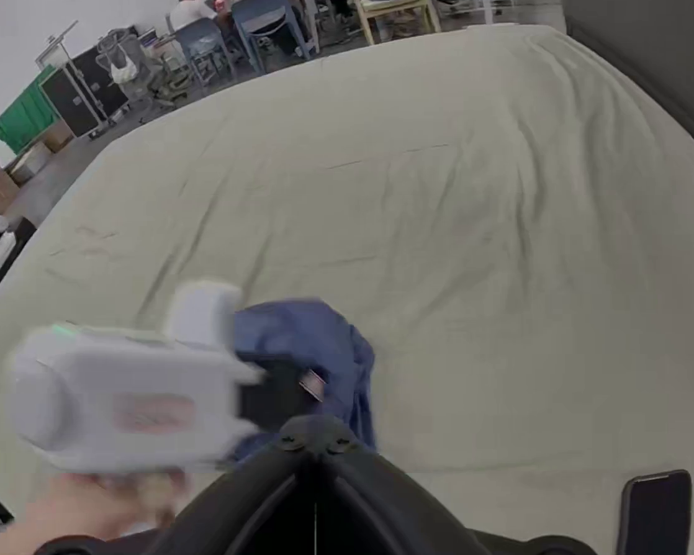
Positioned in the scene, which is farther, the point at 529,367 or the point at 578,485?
the point at 529,367

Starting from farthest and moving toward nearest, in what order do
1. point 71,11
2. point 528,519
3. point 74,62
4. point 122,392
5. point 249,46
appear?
point 71,11 → point 74,62 → point 249,46 → point 528,519 → point 122,392

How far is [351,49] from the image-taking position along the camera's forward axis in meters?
2.87

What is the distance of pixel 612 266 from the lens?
339mm

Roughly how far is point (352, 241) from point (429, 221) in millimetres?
107

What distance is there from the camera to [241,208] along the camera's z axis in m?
0.61

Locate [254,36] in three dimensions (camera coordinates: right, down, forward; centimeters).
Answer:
(-74.8, -206.5, 248.9)

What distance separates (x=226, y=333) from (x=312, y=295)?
0.23 m

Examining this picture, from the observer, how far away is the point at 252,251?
522 millimetres

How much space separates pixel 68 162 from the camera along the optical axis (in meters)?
4.21

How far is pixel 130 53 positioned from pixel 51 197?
215.0 cm

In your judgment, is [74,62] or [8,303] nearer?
[8,303]

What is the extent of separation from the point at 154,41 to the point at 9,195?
4.43 m

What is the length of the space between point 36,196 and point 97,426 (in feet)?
19.94

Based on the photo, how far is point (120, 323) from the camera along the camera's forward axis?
19.90 inches

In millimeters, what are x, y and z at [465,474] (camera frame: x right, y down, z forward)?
(105, 168, 265)

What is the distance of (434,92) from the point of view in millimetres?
700

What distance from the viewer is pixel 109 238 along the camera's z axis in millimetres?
713

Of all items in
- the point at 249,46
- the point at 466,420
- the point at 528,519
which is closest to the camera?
the point at 528,519

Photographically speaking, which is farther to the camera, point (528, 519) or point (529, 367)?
point (529, 367)

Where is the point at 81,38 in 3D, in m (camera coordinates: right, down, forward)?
(-5.201, -4.863, 4.620)

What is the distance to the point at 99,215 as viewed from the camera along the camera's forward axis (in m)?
0.83

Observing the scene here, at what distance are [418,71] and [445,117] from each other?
0.29 metres
